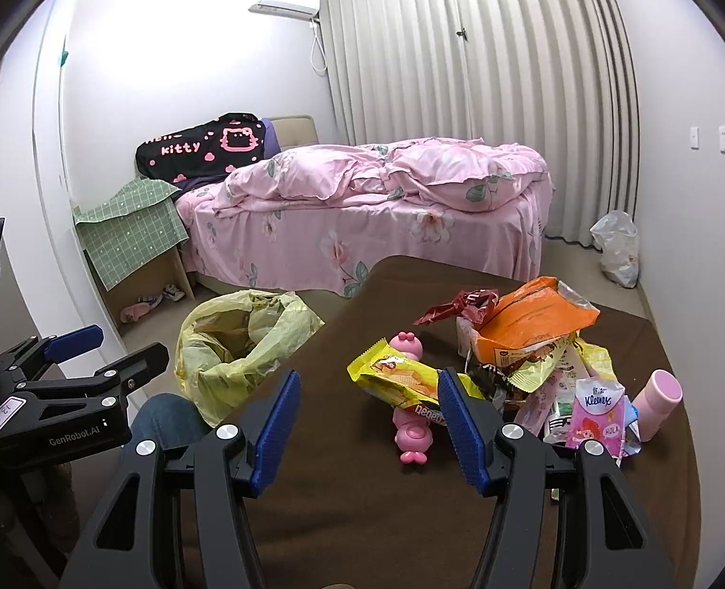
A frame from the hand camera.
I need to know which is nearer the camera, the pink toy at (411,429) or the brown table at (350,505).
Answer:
the brown table
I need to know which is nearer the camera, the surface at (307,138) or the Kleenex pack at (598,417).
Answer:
the Kleenex pack at (598,417)
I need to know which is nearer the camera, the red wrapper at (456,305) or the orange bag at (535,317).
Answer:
the orange bag
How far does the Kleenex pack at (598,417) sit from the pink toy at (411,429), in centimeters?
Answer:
Best guess: 17.3 centimeters.
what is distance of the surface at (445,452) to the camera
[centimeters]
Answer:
Roughly 22.3 centimeters.
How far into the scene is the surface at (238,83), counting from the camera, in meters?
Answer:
Maybe 1.791 meters.
